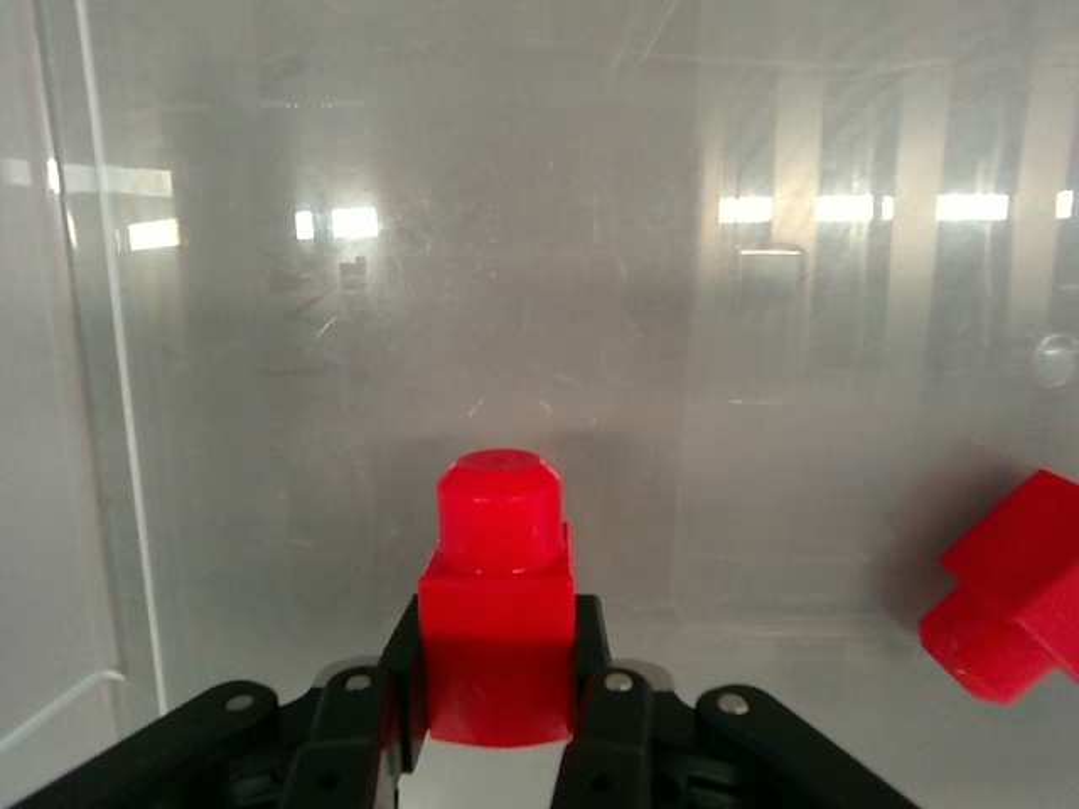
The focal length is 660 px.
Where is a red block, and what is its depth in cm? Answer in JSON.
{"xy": [493, 589], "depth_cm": 12.9}
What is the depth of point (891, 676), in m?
0.18
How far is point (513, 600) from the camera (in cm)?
12.9
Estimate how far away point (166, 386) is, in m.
0.17
